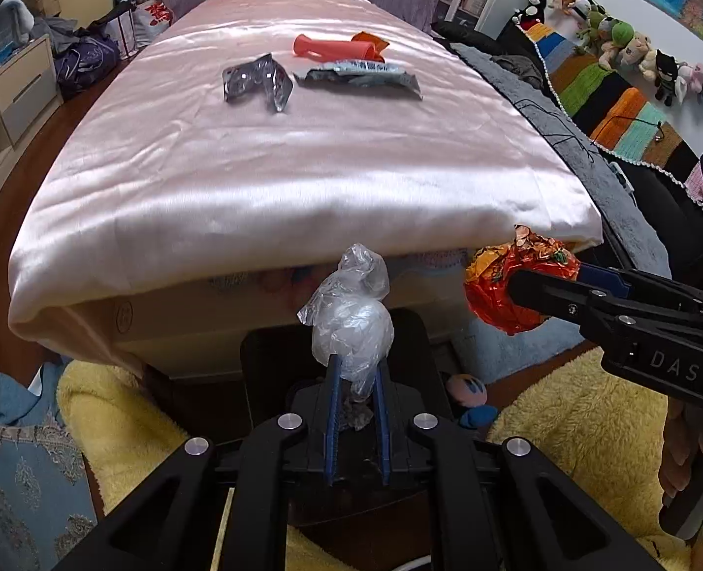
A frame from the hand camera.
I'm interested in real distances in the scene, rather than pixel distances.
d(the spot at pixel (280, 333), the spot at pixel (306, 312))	16.8 cm
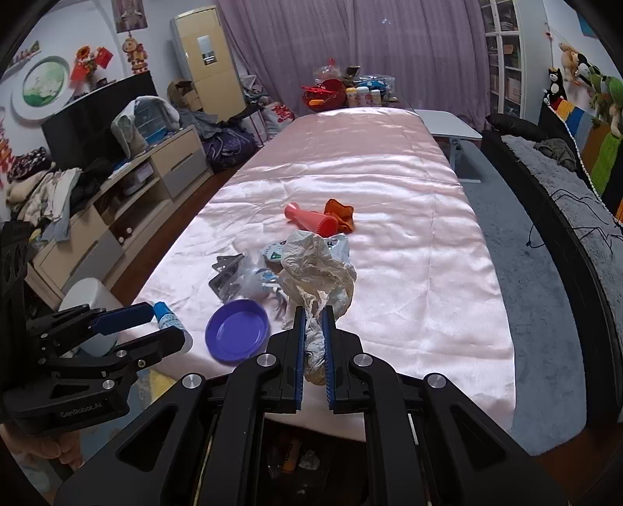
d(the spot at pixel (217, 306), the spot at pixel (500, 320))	33.3 cm
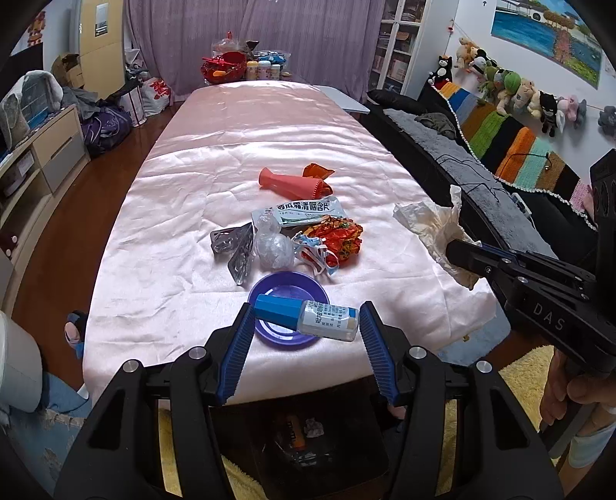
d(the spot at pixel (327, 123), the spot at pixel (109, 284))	57.4 cm
